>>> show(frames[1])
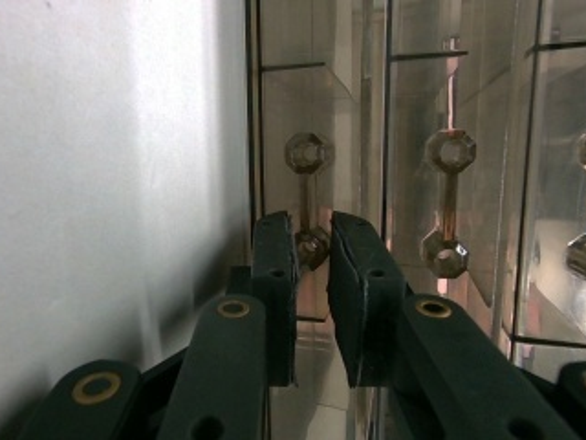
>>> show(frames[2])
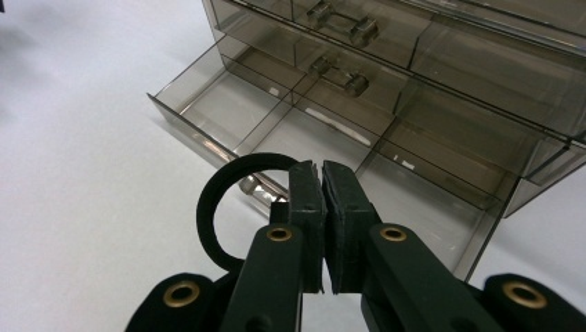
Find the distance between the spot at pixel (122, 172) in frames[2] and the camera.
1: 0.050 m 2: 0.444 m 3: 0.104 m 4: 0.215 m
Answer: 4
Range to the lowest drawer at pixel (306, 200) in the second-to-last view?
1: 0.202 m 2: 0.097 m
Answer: 2
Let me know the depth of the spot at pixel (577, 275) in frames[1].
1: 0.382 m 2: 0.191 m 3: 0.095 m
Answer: 3
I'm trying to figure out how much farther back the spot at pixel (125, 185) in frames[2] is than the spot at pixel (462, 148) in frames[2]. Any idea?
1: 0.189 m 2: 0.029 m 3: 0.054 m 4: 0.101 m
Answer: 3
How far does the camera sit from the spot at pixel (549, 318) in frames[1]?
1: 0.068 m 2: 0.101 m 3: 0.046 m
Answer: 2
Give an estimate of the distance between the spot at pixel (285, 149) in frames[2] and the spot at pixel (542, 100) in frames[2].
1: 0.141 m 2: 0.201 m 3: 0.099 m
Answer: 1
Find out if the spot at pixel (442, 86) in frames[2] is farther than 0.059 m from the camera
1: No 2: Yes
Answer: 2
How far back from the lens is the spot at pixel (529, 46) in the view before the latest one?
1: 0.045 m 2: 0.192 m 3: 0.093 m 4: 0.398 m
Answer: 3
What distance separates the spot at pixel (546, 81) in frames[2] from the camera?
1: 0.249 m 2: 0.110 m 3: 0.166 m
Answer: 2
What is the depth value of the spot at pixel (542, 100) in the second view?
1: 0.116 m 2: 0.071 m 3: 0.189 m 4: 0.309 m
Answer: 1
